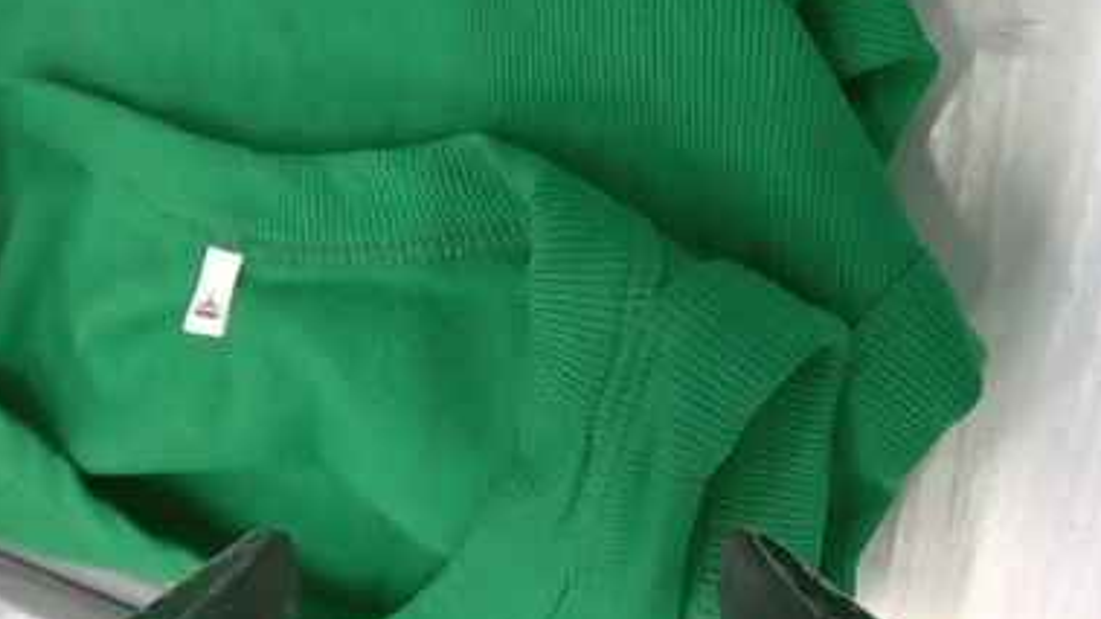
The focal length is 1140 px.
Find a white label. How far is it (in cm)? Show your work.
Position in the image: (207, 309)
Edge pixels: (202, 336), (223, 251)
Apparent span = sqrt((223 - 202)**2 + (336 - 251)**2) = 88 px
Real span ~ 1.8 cm
Distance = focal length * real span / apparent span = 1140 * 1.8 / 88 = 23.3 cm
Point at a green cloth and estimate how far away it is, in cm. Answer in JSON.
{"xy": [422, 1], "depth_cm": 21.7}
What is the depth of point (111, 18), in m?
0.26
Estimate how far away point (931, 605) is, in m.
0.23
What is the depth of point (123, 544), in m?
0.30
